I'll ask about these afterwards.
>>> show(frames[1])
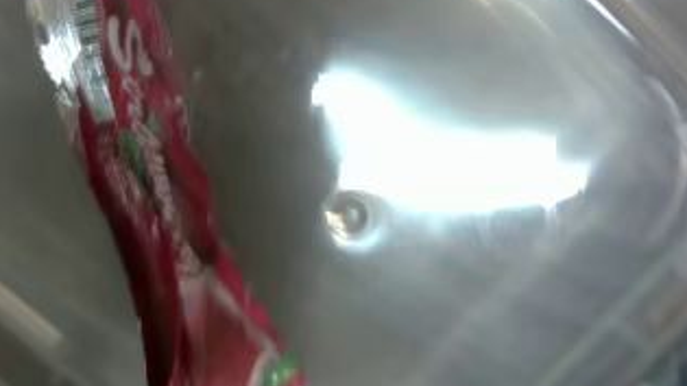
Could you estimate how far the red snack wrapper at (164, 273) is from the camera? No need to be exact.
141 millimetres
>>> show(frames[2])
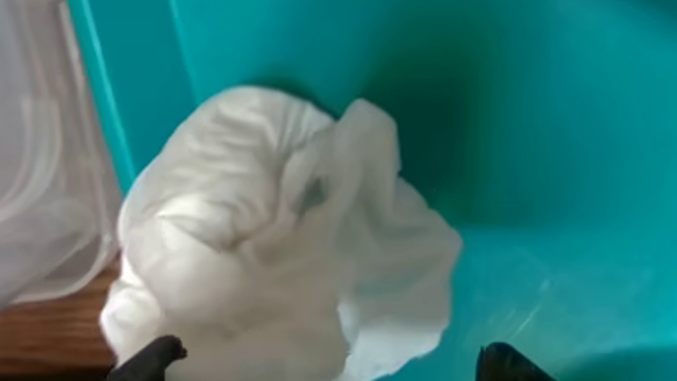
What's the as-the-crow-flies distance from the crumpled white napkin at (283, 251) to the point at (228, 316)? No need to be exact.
15 millimetres
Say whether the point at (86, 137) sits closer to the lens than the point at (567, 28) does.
no
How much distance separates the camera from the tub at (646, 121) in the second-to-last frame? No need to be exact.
197 millimetres
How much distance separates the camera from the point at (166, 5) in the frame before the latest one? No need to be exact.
172 millimetres
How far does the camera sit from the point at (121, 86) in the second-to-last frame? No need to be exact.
133 millimetres
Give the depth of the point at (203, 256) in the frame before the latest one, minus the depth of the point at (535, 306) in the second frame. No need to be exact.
24 millimetres
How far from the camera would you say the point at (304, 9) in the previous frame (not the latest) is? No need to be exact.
178 millimetres
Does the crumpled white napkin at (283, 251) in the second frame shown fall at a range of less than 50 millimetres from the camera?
no
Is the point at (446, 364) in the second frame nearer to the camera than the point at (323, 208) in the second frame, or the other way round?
the point at (323, 208) in the second frame
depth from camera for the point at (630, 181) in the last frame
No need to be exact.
114 millimetres
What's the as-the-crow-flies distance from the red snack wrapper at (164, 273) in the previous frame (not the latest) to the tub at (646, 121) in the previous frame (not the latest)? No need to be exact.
130 millimetres
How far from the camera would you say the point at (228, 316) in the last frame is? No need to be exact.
100 millimetres
